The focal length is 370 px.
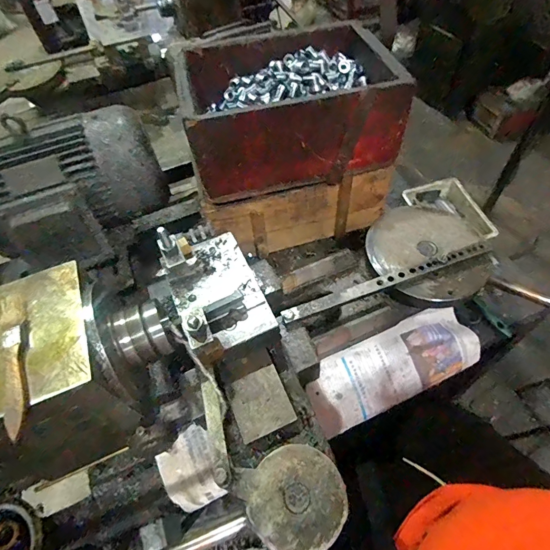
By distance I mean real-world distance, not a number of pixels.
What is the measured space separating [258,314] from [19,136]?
47.9cm

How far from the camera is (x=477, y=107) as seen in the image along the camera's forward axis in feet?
7.043

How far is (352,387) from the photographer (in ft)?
1.901

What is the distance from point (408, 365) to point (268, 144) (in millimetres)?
417

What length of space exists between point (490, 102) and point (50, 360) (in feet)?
8.299

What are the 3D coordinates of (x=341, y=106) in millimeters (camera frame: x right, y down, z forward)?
(98, -248, 540)

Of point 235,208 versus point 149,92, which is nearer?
point 235,208

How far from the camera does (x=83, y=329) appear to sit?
0.370 metres

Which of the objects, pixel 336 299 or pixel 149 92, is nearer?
pixel 336 299

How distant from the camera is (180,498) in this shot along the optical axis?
561 millimetres

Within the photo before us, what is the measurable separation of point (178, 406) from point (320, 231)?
442 millimetres

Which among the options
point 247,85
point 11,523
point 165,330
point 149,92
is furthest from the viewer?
point 149,92

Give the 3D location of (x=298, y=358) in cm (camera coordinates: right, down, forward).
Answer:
(3.2, 11.2, 49.5)

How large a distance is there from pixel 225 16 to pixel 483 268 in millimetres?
1106

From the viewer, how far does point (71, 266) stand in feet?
1.358

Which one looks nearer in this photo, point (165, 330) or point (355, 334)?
point (165, 330)

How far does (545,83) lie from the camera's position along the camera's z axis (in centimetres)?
201.5

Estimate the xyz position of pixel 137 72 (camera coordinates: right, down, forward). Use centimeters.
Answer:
(-39.5, -58.1, 105.6)

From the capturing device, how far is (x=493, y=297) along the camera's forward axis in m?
0.671

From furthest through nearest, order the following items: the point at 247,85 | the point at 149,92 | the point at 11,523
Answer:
1. the point at 149,92
2. the point at 247,85
3. the point at 11,523

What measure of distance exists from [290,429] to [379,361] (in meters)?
0.221

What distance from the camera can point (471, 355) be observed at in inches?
24.07

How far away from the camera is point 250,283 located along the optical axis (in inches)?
19.84
